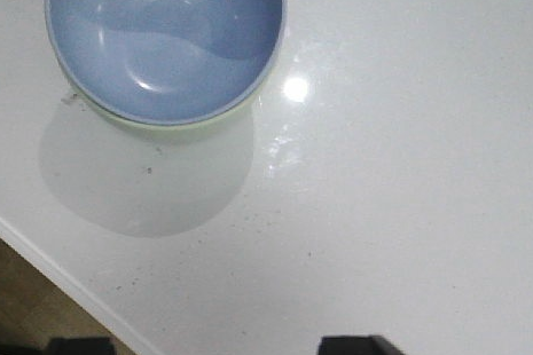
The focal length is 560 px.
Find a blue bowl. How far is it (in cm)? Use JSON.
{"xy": [164, 37], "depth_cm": 39.6}
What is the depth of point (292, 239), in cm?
35.7
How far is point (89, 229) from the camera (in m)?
0.36
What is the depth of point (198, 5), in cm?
38.2
